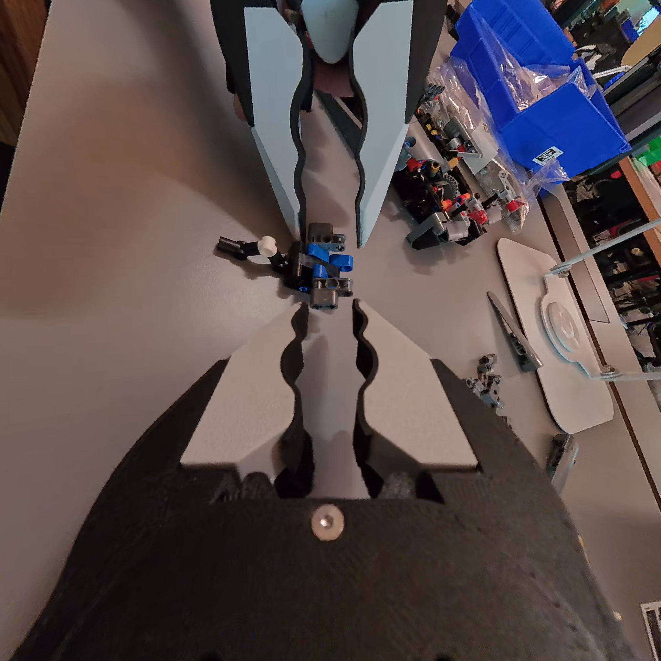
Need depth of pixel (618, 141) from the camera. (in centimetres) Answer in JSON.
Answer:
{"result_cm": 44.9}
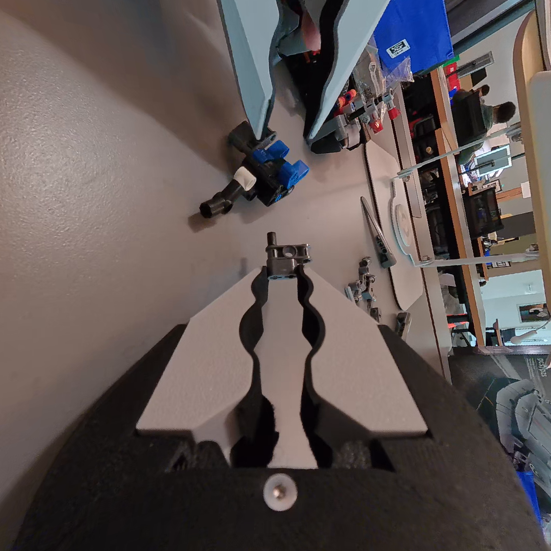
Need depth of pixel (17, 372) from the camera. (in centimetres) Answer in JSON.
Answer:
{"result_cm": 7.7}
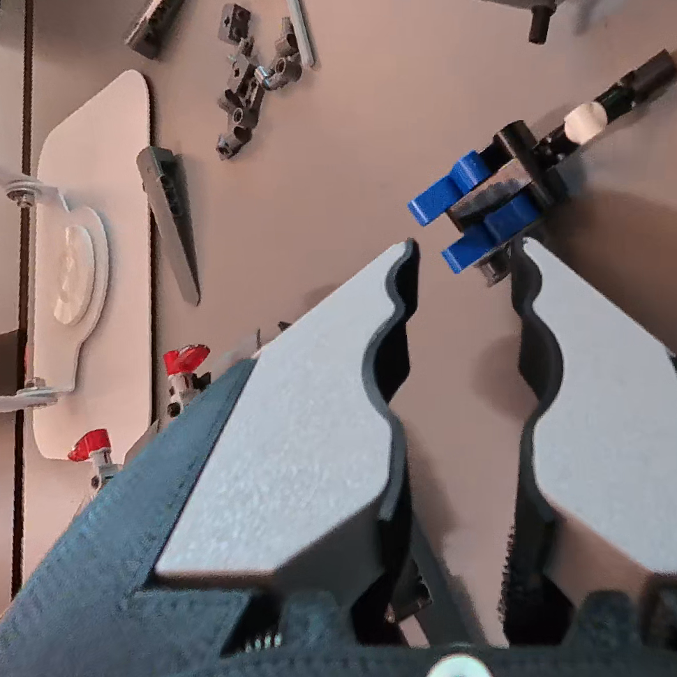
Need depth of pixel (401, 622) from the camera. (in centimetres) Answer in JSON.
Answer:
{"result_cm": 17.2}
